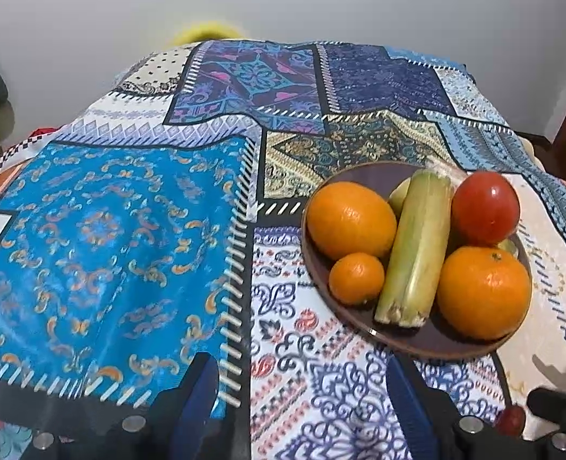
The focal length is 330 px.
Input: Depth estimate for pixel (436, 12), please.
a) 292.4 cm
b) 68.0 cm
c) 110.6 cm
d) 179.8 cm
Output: c)
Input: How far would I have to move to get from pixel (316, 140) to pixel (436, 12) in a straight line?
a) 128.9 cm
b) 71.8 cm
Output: a)
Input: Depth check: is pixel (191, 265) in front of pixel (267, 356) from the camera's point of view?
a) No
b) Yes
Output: a)
